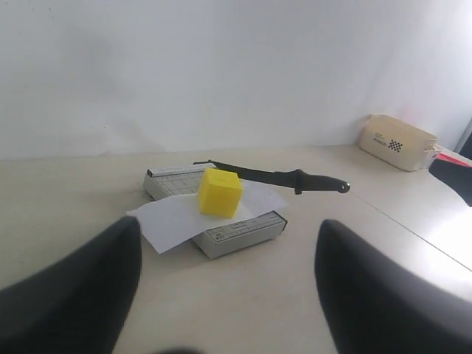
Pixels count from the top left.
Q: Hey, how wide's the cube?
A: Looks like 0.074 m.
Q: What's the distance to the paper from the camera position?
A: I'd say 0.579 m.
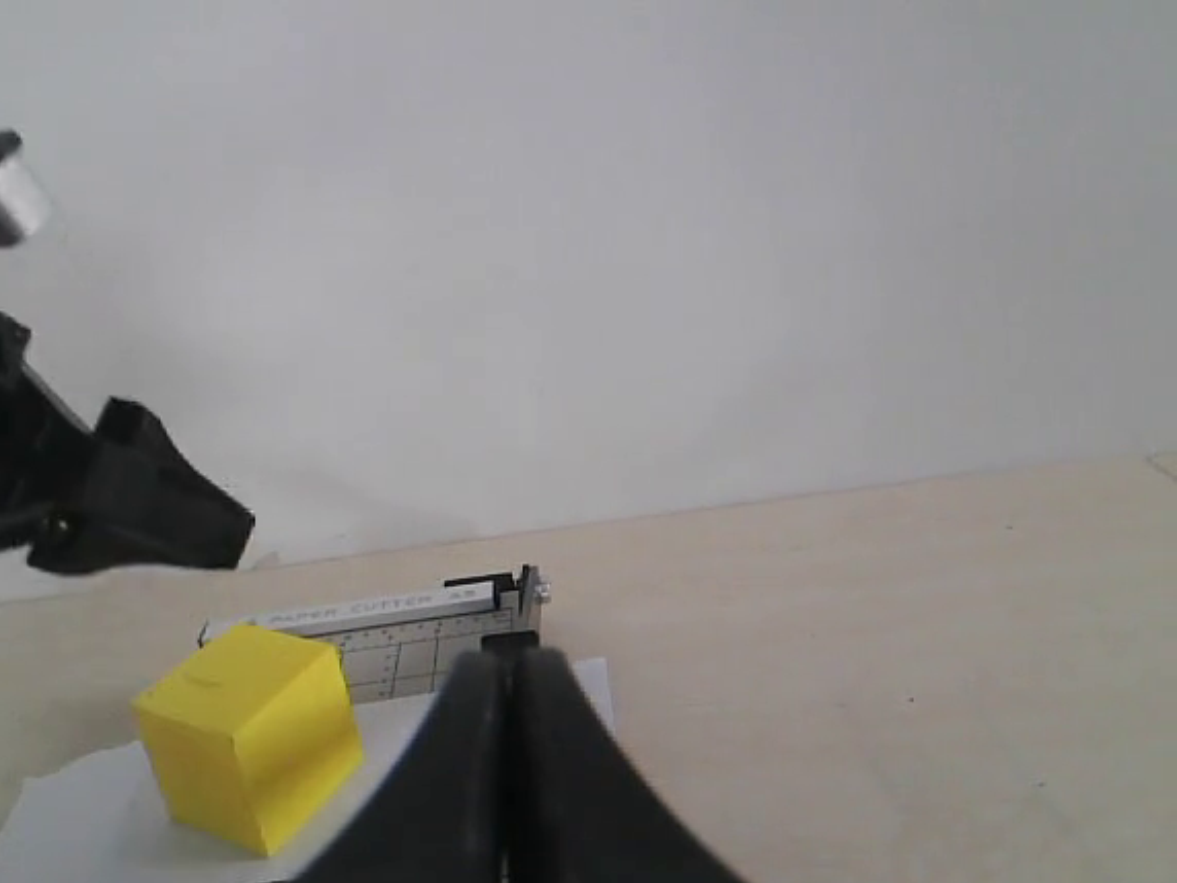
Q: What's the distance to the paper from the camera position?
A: I'd say 0.443 m.
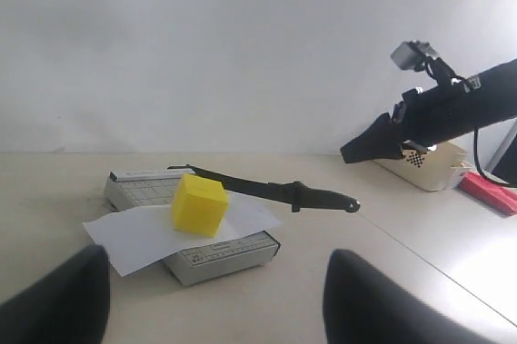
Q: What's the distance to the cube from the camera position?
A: I'd say 0.592 m.
